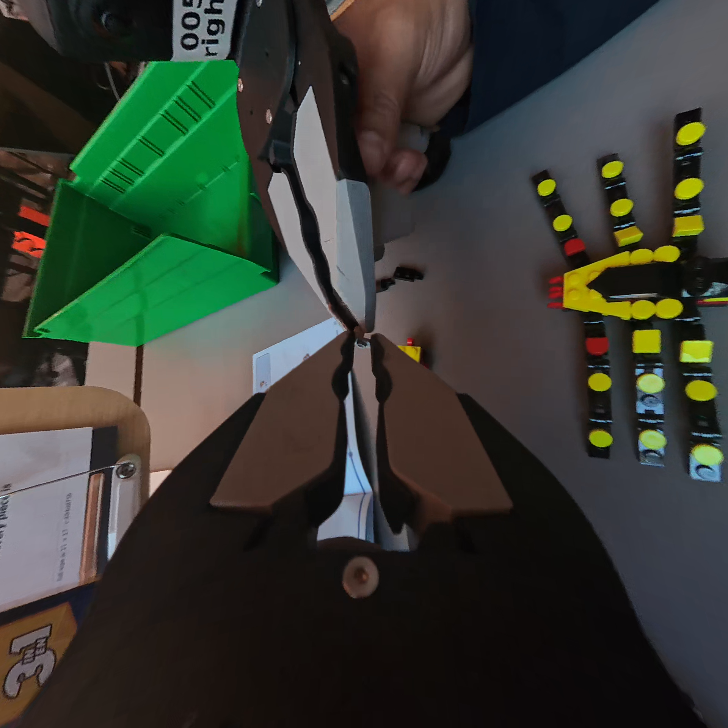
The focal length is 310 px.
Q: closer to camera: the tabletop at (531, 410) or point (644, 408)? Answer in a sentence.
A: In the comparison between the tabletop at (531, 410) and point (644, 408), the closer to the camera is point (644, 408).
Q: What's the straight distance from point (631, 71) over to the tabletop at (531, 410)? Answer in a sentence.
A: In the real scene, point (631, 71) and the tabletop at (531, 410) are separated by 193mm, point to point.
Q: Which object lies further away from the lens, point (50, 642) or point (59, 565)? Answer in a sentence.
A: Of point (50, 642) and point (59, 565), the one with the larger depth is point (59, 565).
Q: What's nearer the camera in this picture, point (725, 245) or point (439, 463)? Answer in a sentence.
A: When point (725, 245) and point (439, 463) are compared by distance to the camera, the closer is point (439, 463).
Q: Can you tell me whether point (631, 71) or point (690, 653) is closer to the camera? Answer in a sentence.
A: Between point (631, 71) and point (690, 653), the lens is nearest to point (690, 653).
